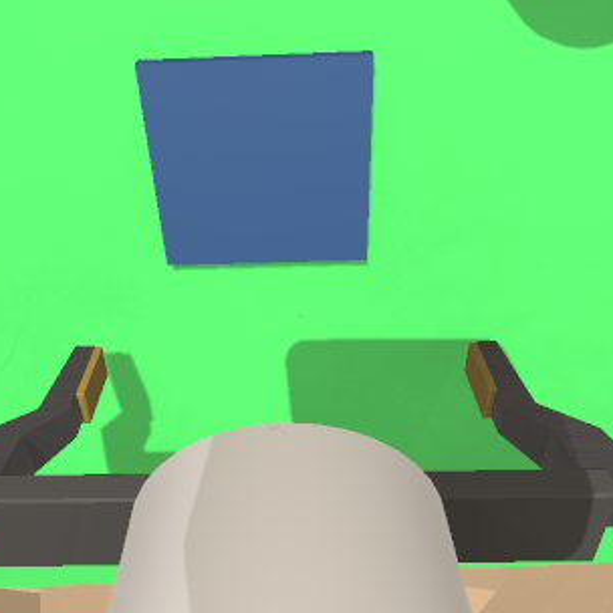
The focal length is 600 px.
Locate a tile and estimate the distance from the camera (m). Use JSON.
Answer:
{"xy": [261, 156], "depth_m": 0.129}

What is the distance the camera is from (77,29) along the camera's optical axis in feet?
0.379

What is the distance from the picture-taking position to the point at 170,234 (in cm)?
14.1

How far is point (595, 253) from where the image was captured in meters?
0.150

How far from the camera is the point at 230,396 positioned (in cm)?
17.7

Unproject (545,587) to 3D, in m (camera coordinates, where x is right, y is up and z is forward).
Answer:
(0.087, -0.101, 0.239)

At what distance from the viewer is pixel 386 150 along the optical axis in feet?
0.436

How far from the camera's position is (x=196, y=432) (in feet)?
0.609

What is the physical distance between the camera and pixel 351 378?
0.569ft

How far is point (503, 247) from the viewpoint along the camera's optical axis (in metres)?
0.149
